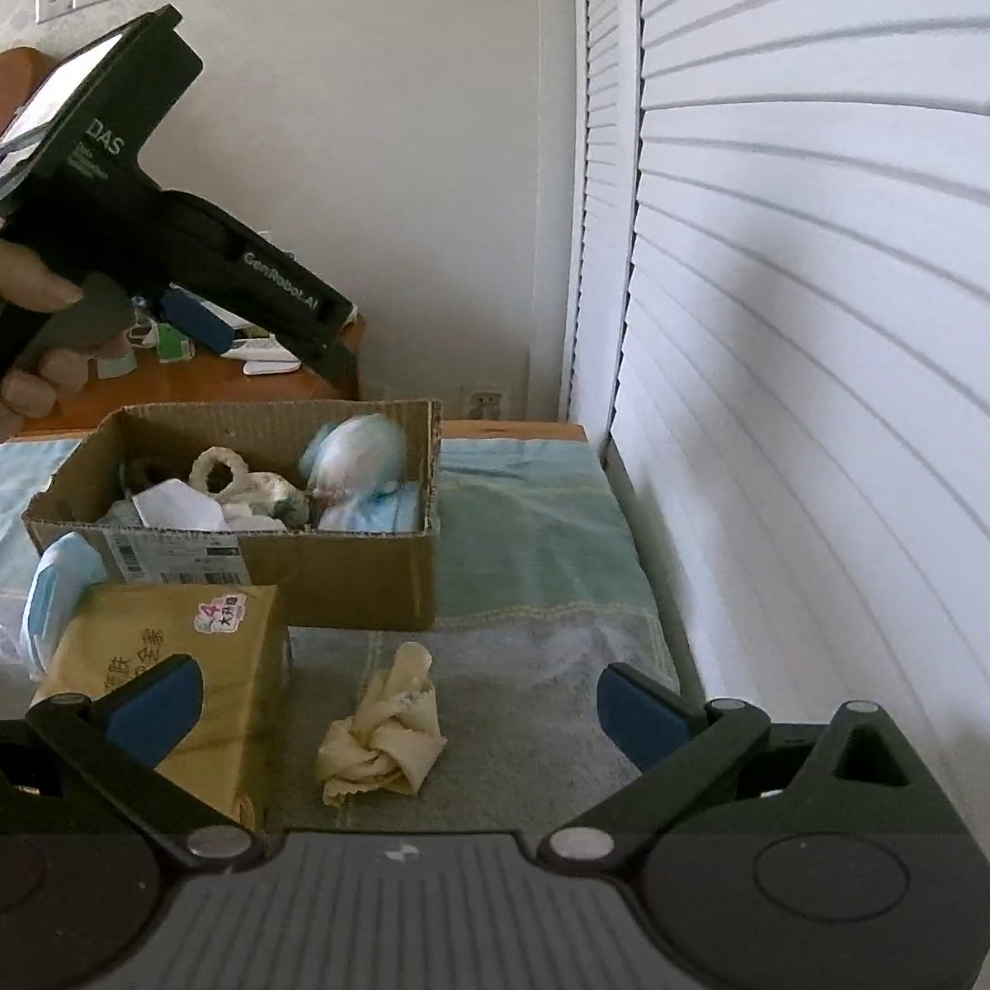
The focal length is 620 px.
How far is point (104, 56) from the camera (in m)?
0.148
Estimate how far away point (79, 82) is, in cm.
14.8
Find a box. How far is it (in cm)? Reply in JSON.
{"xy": [338, 580], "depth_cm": 29.4}
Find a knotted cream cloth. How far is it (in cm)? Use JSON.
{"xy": [388, 747], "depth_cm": 22.8}
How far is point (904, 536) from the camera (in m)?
0.132
